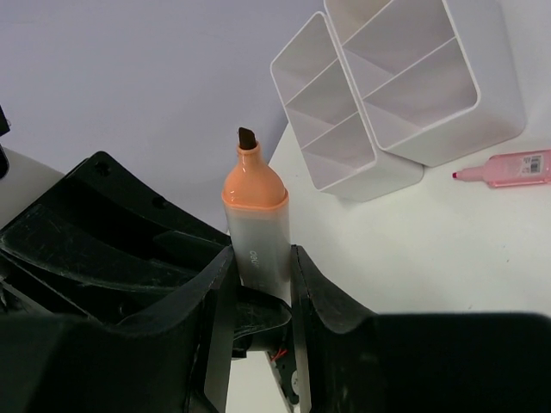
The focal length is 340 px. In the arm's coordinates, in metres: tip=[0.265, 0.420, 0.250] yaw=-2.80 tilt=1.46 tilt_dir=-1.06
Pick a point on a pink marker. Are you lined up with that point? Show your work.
Pink marker: at (523, 168)
Spot straight below the gripper: (515, 305)
Offset right in the picture ≈ 0.044 m
Offset up in the picture ≈ 0.091 m
Picture right, in the arm's axes = (cos(yaw), sin(yaw)) = (cos(-2.80), sin(-2.80)) = (-0.942, -0.335)
Picture up, in the arm's axes = (-sin(yaw), cos(yaw)) = (0.335, -0.942)
Move = offset right * picture right + offset up * picture up = 0.044 * (-0.942, -0.335) + 0.091 * (0.335, -0.942) = (-0.011, -0.100) m
New position = tip + move = (0.265, 0.420) + (-0.011, -0.100) = (0.254, 0.320) m
Length of the move = sqrt((-0.011)^2 + (-0.100)^2) = 0.101 m
Lined up (within 0.02 m)? 0.101 >= 0.02, so no
